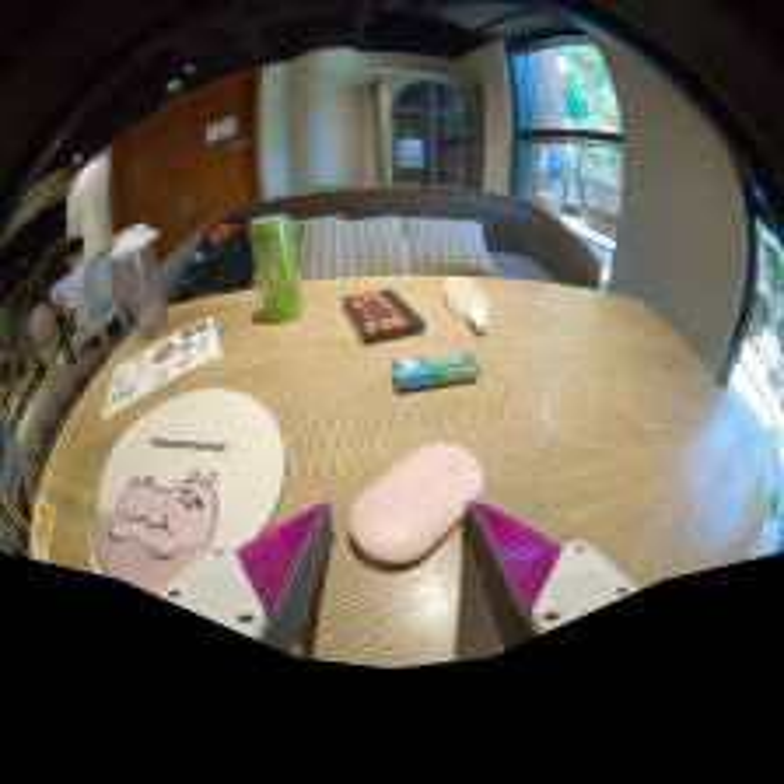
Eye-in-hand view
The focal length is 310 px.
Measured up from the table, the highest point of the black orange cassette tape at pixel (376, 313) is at 1.6 cm.
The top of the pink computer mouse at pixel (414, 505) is 3.2 cm above the table.
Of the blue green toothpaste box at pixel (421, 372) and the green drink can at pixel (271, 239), the blue green toothpaste box is less tall.
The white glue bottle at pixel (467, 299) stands 2.4 cm high.
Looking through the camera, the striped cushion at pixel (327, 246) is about 107.9 cm away.
